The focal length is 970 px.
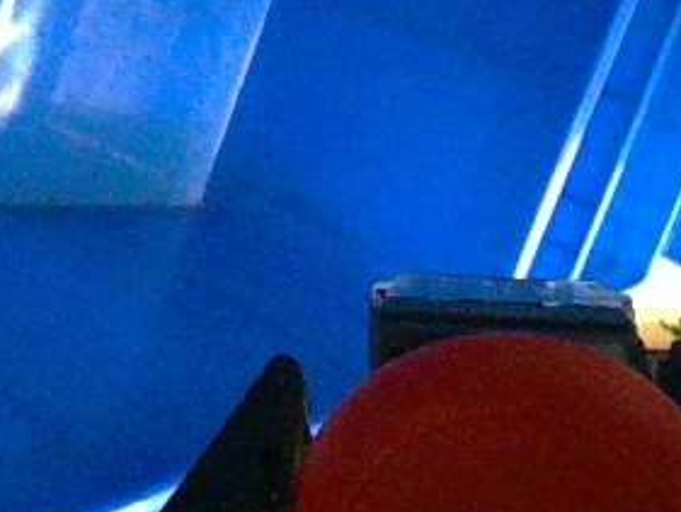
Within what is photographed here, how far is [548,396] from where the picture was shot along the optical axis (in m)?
0.077

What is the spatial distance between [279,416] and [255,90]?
1.262 ft

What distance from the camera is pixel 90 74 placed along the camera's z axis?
374 millimetres

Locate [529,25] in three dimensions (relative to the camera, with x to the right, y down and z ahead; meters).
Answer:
(0.078, -0.095, 0.392)

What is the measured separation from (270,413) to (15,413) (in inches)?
6.64

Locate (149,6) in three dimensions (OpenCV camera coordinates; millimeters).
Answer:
(-77, -100, 385)

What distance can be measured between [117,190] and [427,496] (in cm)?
34.9

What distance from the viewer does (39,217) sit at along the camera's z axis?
37.3cm

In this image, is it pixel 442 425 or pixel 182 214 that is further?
pixel 182 214

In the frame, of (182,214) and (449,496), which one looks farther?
(182,214)

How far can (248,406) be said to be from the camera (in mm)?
84

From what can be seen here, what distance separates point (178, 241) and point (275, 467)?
324mm

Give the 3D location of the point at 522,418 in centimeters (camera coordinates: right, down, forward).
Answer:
(1.4, 1.3, 7.6)

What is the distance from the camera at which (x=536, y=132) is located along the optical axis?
1.281 ft

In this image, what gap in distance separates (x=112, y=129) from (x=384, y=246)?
0.125 meters

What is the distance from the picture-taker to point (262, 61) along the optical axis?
1.487ft

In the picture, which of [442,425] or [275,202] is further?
[275,202]

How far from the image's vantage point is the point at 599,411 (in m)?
0.077

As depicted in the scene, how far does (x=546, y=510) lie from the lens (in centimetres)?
7.5

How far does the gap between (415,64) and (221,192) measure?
0.372 feet

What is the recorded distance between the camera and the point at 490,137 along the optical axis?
15.74 inches
